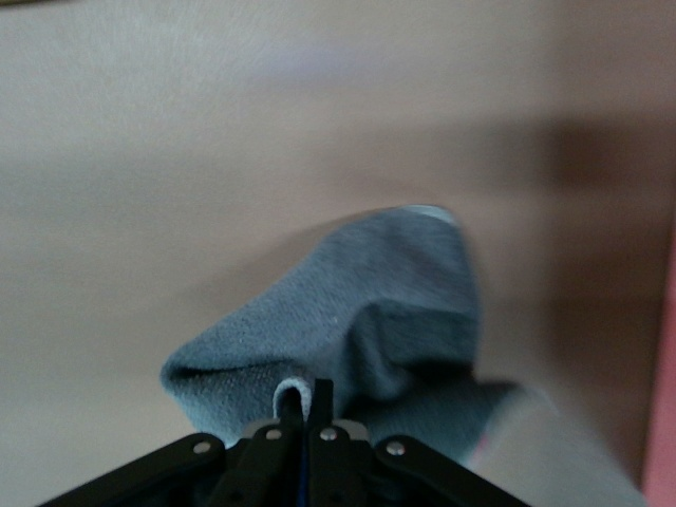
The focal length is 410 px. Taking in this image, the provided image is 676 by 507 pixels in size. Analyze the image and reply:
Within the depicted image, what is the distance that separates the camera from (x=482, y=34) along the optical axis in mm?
163

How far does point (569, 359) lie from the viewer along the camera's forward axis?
0.22m

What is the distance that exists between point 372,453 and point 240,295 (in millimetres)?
120

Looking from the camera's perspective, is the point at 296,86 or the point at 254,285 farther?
the point at 254,285

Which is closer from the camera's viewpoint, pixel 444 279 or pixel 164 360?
pixel 444 279

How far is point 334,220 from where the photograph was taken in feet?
0.64

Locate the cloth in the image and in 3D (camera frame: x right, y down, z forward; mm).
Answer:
(370,306), at (14, 24, 189)

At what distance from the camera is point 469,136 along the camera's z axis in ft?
0.58

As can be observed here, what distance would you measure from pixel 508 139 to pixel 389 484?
0.14 m

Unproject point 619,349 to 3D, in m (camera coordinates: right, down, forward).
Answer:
(0.147, 0.049, 0.213)

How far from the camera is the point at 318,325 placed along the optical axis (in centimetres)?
17.6

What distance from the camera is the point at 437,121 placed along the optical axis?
176mm

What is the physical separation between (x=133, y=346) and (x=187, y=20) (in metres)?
0.17

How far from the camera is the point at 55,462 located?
265mm

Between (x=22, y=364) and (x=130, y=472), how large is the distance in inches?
7.56

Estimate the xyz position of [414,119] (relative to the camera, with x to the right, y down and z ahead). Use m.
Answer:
(0.032, -0.058, 0.176)

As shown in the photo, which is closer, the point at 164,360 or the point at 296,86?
the point at 296,86

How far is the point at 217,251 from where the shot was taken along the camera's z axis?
0.668ft
